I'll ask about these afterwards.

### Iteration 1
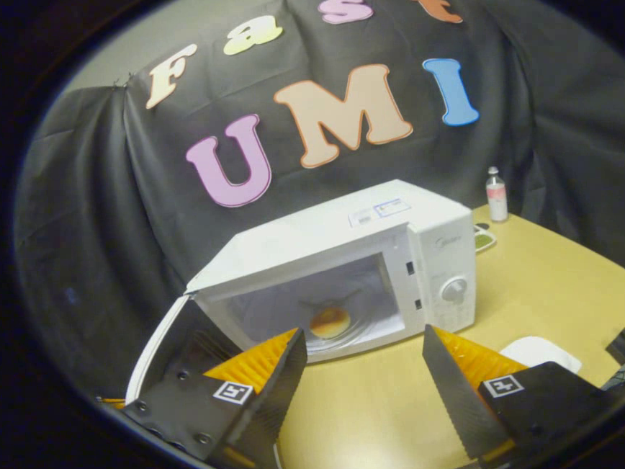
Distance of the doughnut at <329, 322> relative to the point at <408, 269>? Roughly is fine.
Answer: 9 inches
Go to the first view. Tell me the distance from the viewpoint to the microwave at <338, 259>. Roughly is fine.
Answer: 12 inches

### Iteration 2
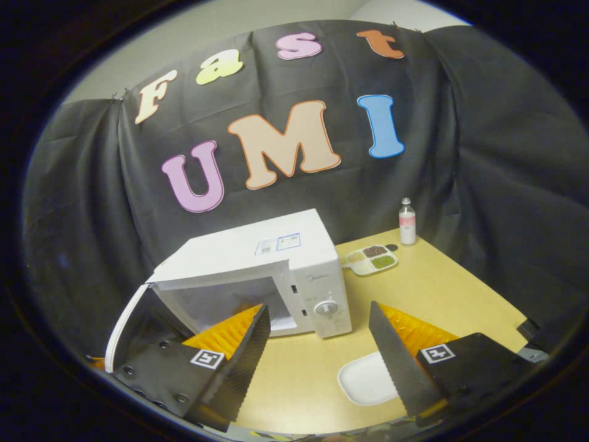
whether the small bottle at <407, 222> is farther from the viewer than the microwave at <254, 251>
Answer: yes

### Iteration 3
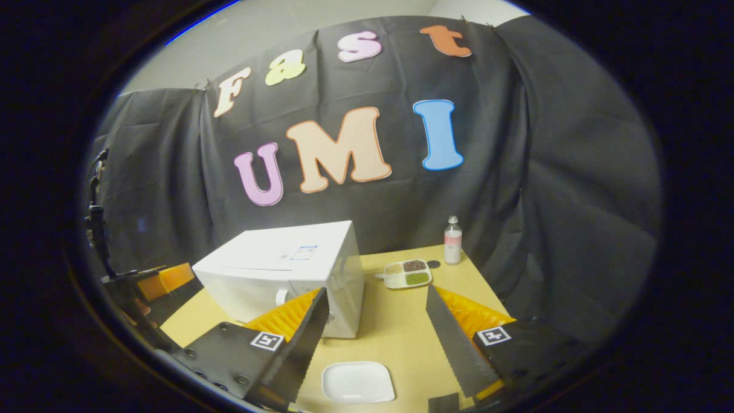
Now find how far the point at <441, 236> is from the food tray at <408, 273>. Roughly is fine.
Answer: 10 inches
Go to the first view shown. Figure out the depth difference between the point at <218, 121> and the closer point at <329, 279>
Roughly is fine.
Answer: 3 inches
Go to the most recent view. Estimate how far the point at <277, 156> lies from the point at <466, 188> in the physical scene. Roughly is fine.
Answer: 31 inches
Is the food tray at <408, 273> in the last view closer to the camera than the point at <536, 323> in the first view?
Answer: no
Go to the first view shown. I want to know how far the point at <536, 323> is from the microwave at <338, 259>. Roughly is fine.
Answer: 15 inches
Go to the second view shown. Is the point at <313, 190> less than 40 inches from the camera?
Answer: yes
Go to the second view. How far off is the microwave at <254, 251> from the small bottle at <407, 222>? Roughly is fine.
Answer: 21 inches
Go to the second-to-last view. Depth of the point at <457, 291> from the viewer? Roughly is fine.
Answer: 14 inches
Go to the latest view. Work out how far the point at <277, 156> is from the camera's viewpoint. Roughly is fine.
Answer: 29 inches
